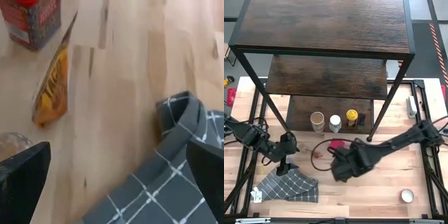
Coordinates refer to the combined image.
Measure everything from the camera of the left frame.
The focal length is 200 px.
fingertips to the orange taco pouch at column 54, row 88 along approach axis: 7 centimetres
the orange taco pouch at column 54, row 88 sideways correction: 5 centimetres to the left
